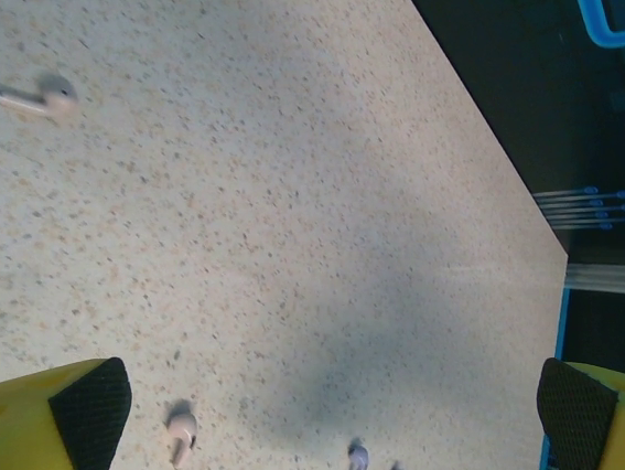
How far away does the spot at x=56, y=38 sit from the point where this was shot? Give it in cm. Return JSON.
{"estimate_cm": 21.7}
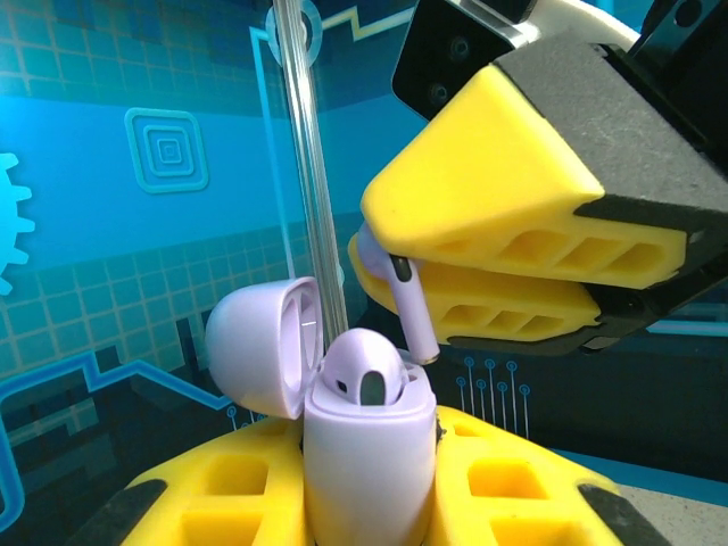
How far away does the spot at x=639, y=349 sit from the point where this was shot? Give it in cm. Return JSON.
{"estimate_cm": 61.4}
